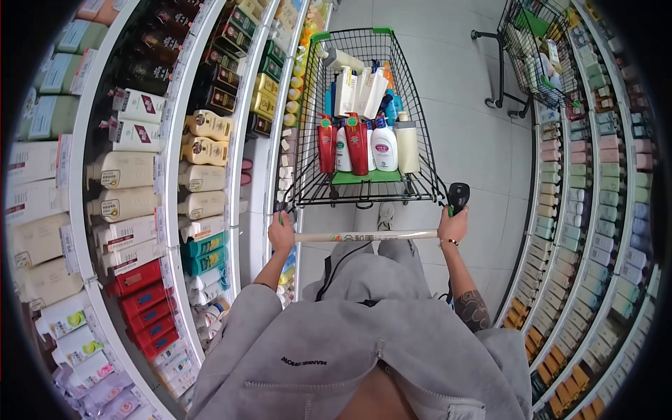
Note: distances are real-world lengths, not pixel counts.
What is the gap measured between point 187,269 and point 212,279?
121 mm

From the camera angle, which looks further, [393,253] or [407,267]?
[393,253]

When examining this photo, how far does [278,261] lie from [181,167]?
0.450 m

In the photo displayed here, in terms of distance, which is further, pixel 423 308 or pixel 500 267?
pixel 500 267

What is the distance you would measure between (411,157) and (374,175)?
16.5 centimetres

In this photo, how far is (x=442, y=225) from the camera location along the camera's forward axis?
1.751ft

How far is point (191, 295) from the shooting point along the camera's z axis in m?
0.607

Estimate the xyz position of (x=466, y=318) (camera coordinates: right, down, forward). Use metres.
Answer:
(0.276, 0.224, 0.364)

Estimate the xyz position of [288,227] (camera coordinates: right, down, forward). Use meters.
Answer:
(-0.139, 0.040, 0.616)

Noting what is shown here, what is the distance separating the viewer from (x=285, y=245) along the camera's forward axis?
58.8cm

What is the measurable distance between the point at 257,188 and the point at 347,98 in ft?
2.057

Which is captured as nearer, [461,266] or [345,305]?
[345,305]

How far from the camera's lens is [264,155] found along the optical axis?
1033 millimetres

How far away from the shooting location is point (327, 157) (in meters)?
0.887

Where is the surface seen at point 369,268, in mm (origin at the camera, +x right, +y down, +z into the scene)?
(79, 135, 513)

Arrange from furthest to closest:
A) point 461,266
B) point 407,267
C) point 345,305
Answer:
point 407,267 > point 461,266 > point 345,305

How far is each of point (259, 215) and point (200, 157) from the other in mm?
531

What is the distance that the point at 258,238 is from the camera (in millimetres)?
1086

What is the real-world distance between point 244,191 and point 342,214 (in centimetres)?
72.0

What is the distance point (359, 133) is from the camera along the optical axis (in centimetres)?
75.8

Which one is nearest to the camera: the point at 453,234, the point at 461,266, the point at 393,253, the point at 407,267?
the point at 461,266

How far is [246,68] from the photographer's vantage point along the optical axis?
0.671 m

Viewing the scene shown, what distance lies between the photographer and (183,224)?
600mm
